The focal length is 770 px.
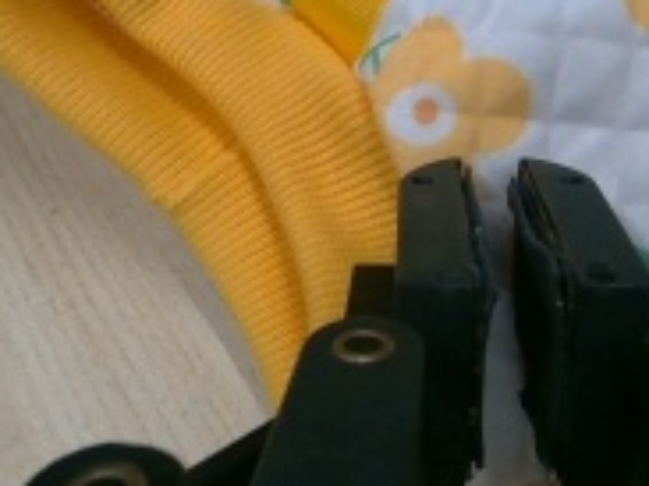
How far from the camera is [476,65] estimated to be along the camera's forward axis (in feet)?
0.321

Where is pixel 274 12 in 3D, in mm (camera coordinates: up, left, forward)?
(33, 7, 110)

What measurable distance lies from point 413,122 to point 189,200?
1.32 inches

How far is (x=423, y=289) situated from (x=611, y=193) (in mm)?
32

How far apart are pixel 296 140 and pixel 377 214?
15 mm

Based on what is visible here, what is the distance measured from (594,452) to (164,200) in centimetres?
6.8

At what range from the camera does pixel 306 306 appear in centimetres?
9.9

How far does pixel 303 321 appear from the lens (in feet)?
0.330

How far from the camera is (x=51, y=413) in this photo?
0.132m

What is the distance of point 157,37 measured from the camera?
0.108 metres

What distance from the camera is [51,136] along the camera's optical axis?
157 millimetres

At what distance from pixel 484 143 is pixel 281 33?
3.3 cm

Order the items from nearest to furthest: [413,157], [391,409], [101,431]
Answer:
[391,409] < [413,157] < [101,431]

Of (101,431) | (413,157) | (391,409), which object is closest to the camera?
(391,409)

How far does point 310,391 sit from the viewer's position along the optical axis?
6.5 cm

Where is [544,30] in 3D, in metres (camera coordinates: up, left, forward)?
(0.030, -0.031, 0.105)

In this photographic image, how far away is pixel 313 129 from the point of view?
99 millimetres

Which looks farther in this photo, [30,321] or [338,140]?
[30,321]

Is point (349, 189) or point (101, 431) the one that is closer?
point (349, 189)

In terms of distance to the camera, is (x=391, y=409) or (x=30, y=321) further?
(x=30, y=321)

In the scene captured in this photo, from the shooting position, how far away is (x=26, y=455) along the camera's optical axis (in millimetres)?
131

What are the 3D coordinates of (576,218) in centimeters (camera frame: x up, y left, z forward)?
(0.3, -2.6, 7.7)
